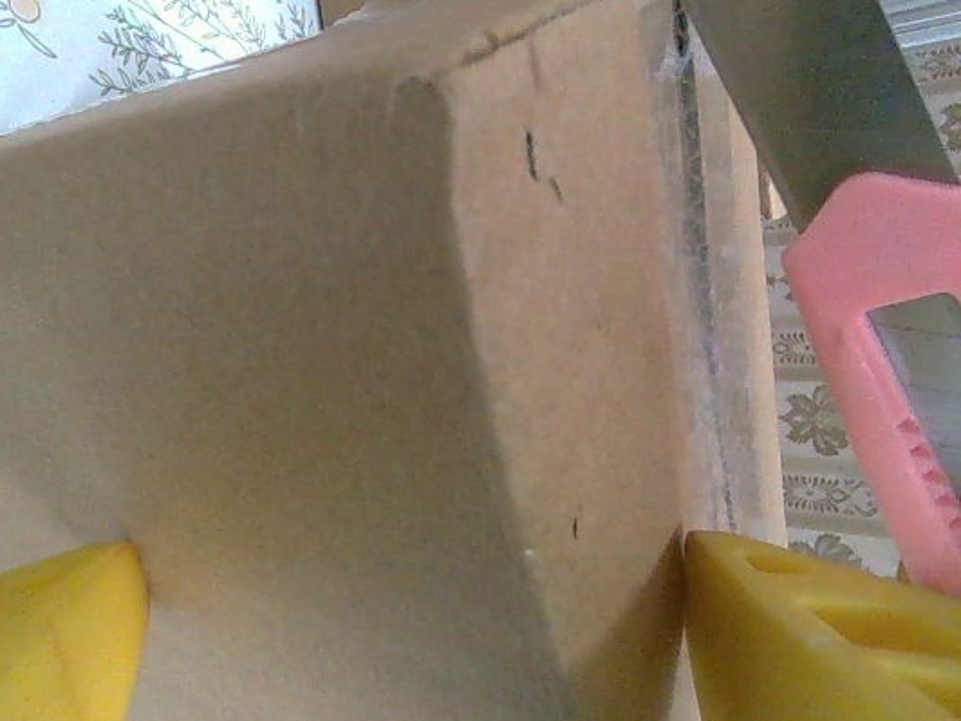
What lateral and vertical jog brings the TCP onto the line toward the box near x=313, y=322 in inches? Round it. Count left and down as positive.

0, -2

The bare blade near x=806, y=56, relative to the gripper: left side or right side?

right

In camera terms, does the TCP go up or down to point at the bare blade near x=806, y=56?

up

